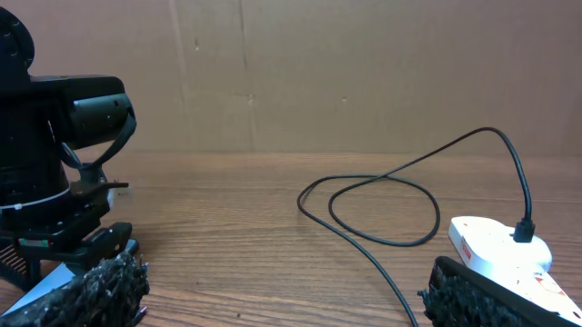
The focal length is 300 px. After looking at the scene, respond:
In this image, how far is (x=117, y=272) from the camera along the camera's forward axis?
80 millimetres

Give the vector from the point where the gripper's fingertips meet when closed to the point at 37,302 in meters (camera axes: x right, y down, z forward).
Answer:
(-0.052, -0.006, -0.034)

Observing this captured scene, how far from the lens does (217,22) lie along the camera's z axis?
0.55m

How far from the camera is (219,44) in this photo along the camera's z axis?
1.858 feet

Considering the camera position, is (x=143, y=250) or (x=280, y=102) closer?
(x=143, y=250)

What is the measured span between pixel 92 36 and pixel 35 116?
1.461 feet

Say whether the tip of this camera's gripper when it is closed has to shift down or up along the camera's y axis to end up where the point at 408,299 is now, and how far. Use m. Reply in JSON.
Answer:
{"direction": "down", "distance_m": 0.102}

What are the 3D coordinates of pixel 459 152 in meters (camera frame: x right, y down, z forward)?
(0.340, -0.020, 0.583)

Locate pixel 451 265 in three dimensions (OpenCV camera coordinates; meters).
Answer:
(0.047, 0.030, 0.084)

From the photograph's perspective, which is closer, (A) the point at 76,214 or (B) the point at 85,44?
(A) the point at 76,214

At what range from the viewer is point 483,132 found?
563 millimetres

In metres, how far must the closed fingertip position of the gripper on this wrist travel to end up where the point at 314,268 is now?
0.26

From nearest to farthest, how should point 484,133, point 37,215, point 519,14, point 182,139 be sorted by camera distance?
point 37,215
point 519,14
point 484,133
point 182,139

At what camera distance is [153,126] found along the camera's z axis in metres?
0.66

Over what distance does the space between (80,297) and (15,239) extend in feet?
0.95

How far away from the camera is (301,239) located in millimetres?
382

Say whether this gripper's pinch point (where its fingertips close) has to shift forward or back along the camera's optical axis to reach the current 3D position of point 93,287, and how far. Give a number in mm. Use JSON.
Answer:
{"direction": "back", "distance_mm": 24}

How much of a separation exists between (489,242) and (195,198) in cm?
40.6

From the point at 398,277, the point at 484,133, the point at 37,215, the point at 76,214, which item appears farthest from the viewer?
the point at 484,133

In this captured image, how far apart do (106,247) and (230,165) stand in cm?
31.8

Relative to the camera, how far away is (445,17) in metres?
0.50

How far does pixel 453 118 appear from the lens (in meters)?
0.56

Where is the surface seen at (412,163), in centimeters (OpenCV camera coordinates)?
(22.9, 0.3, 54.3)

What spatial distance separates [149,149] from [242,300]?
500 mm

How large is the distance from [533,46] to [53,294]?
67.4 cm

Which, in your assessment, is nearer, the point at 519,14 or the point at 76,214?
the point at 76,214

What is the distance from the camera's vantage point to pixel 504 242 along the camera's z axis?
0.995ft
